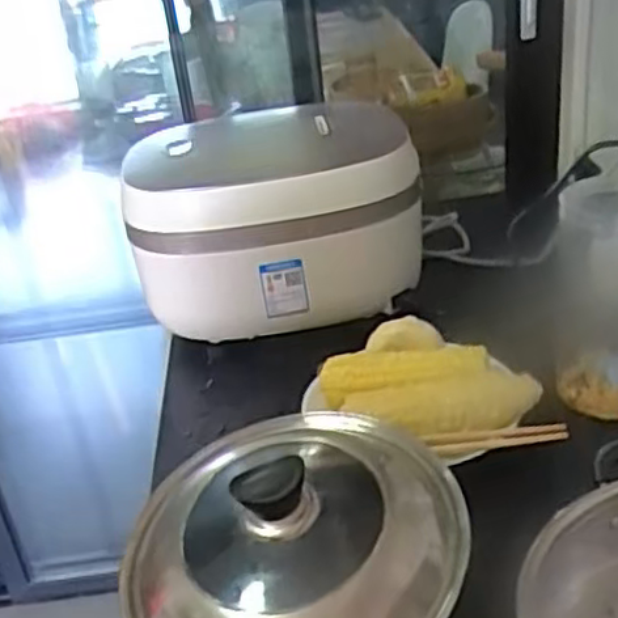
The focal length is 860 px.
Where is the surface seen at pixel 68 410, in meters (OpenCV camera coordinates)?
(-0.559, 0.236, 1.997)

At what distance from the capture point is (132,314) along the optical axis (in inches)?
55.06

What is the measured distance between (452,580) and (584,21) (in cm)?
83.5

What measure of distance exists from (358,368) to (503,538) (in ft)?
0.71

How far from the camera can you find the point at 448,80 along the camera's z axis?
4.530 ft

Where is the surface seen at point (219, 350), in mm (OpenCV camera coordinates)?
(-101, 46, 966)

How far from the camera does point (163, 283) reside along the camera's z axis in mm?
920

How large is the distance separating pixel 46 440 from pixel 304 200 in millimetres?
1339

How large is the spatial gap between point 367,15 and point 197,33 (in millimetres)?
995

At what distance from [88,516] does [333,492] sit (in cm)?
132.9

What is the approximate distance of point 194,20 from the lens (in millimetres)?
1379

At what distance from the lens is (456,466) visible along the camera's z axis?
698 millimetres

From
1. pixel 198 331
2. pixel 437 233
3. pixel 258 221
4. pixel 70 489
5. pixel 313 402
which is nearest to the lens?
pixel 313 402

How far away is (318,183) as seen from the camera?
2.827 ft

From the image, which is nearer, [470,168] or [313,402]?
[313,402]

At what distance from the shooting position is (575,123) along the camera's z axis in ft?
4.07

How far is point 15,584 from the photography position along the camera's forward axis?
1.60m

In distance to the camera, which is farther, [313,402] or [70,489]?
[70,489]

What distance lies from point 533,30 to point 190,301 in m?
0.63

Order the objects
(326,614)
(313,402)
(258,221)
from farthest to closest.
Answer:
(258,221) → (313,402) → (326,614)

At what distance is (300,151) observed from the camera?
993 mm

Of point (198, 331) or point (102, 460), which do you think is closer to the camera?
point (198, 331)

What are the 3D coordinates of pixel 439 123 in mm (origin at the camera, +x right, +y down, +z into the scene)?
(223, -318, 1489)
